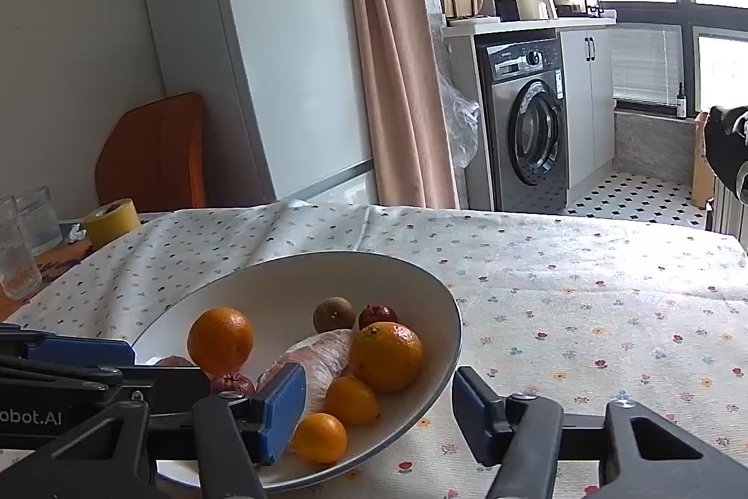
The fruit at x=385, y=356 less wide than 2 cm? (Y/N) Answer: N.
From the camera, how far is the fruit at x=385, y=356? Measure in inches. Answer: 9.3 in.
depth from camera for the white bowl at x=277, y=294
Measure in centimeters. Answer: 33.2 cm.
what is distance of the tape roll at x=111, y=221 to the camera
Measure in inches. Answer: 21.9 in.
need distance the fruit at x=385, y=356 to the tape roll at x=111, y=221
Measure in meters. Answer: 0.494 m.
